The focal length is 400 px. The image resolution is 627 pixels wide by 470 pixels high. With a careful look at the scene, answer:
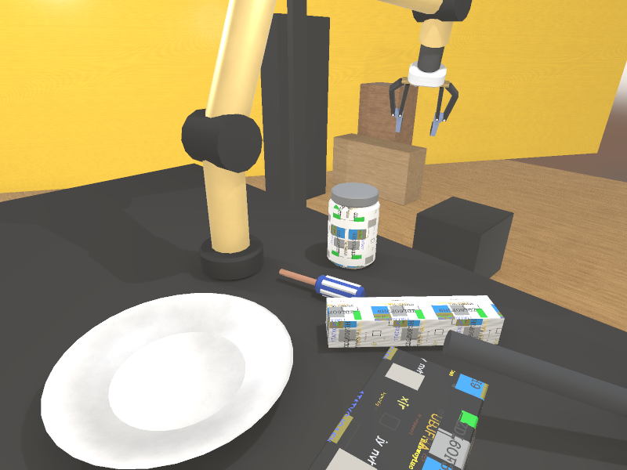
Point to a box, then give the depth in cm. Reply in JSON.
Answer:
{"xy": [410, 320], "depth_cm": 41.7}

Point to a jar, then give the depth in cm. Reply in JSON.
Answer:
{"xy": [353, 225], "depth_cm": 54.4}

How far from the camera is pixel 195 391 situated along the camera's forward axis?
368mm

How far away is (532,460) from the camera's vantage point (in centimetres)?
31.5

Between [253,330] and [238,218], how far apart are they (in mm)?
163

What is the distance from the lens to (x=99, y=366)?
1.271ft

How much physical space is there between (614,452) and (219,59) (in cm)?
54.5

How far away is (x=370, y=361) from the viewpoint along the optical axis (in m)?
0.411

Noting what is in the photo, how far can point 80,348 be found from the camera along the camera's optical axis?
39.2 cm

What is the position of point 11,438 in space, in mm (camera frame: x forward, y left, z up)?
(327, 248, -167)

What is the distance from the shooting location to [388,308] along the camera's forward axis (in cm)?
43.3

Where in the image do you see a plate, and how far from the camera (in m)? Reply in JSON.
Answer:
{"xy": [167, 381], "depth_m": 0.379}

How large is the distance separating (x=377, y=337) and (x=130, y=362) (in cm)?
25.4

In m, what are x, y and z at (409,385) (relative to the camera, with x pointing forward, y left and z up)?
(0.231, -0.056, -0.088)

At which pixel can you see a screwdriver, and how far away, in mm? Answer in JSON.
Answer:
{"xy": [329, 285], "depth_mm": 499}

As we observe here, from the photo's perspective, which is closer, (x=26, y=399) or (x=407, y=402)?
(x=407, y=402)

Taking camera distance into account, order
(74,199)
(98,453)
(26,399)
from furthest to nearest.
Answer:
(74,199)
(26,399)
(98,453)

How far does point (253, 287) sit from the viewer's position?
534mm

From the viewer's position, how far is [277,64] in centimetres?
270.4

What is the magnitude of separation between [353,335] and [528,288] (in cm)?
205.0

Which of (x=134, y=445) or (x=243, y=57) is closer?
(x=134, y=445)
